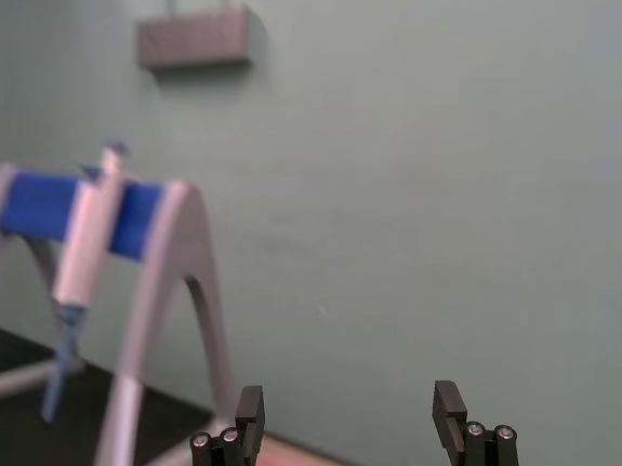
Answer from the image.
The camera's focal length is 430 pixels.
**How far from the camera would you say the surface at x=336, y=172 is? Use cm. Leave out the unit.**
71.3

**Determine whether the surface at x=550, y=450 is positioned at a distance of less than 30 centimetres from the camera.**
No.

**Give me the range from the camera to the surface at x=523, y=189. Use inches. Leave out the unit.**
23.0

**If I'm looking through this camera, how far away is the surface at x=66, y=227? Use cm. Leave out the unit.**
43.1

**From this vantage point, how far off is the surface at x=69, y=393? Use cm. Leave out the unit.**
51.9

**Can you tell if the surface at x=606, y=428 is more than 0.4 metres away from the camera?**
Yes.

